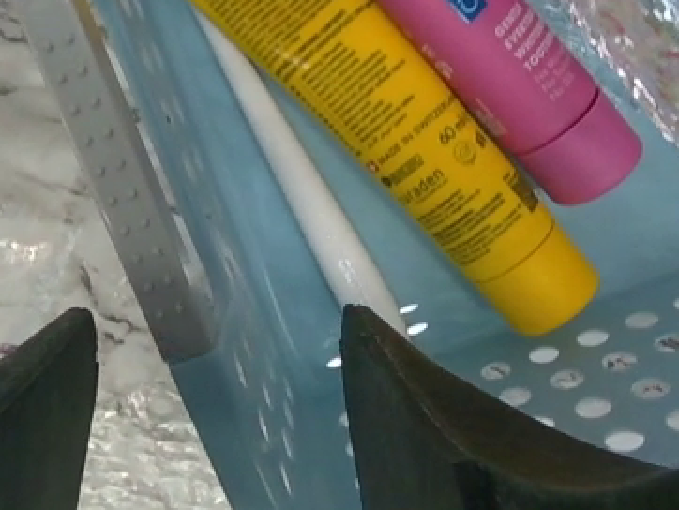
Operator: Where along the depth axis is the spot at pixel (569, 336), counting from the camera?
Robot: I'd estimate 232 mm.
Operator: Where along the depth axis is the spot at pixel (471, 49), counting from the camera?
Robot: I'd estimate 192 mm.
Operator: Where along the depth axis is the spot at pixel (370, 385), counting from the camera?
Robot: I'd estimate 118 mm.
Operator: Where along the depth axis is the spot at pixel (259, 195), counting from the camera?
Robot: I'd estimate 225 mm.
